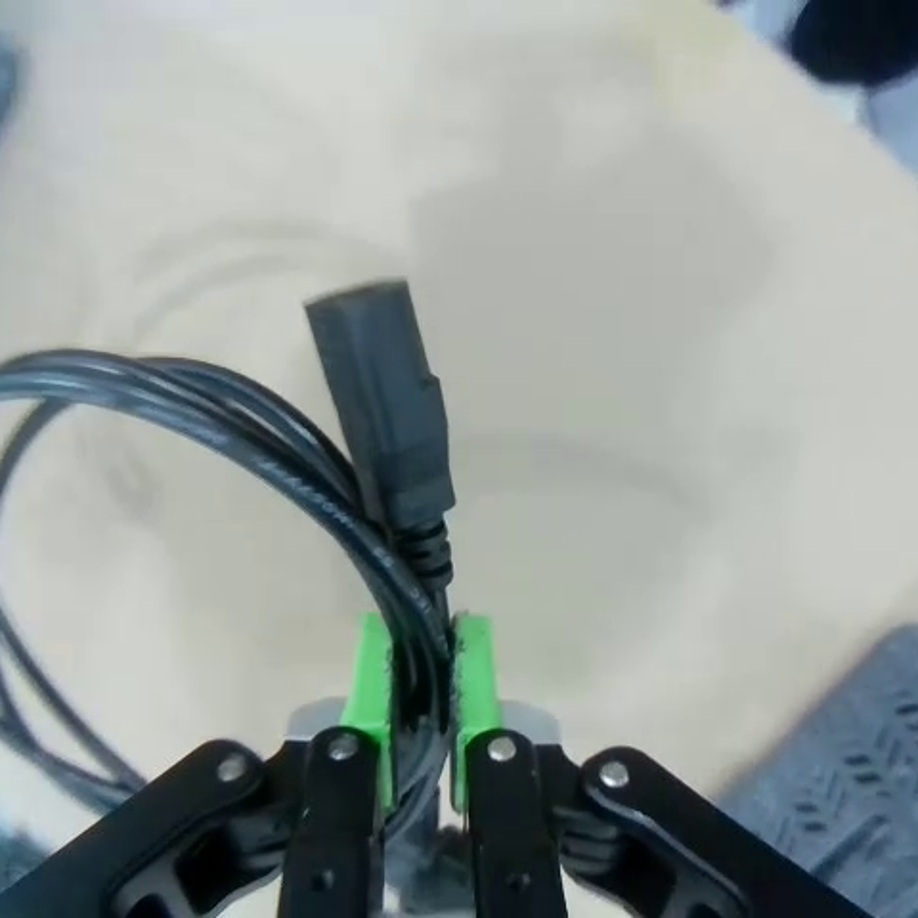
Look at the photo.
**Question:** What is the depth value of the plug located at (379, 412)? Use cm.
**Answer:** approx. 11.5 cm

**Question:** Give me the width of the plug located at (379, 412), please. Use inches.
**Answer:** approx. 0.7 in

